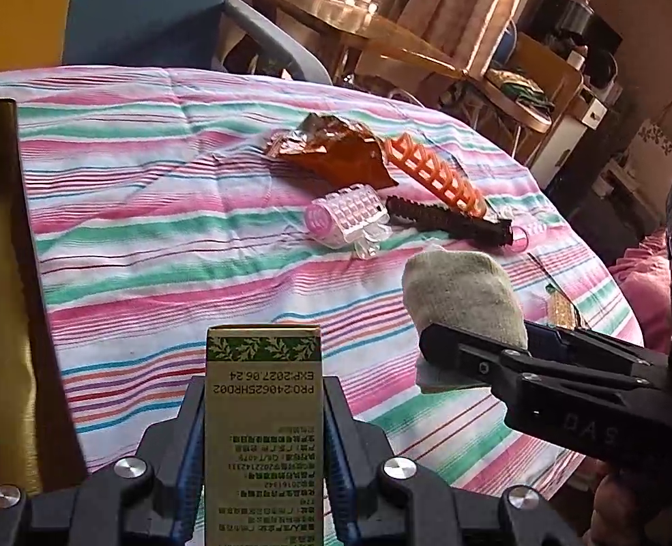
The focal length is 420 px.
Prompt: Which of the spot at pixel 579,177 or the spot at pixel 275,524 is the shorter distance from the camera?
Response: Going with the spot at pixel 275,524.

Prompt: Does the spot at pixel 431,542 or the spot at pixel 284,338 sit farther from the camera?
Response: Farther: the spot at pixel 284,338

Prompt: Estimate how far the spot at pixel 284,338 lies from the spot at pixel 579,177 in the physical scene.
Response: The distance is about 2.597 m.

Prompt: The spot at pixel 249,390 and the spot at pixel 486,44: which is further from the camera?
Response: The spot at pixel 486,44 is further away.

Prompt: Guess how far the spot at pixel 475,527 is from the lens.
Response: 0.068 m, roughly.

Prompt: Give an estimate of the distance between the spot at pixel 249,390 and the spot at pixel 275,524.
Response: approx 0.035 m

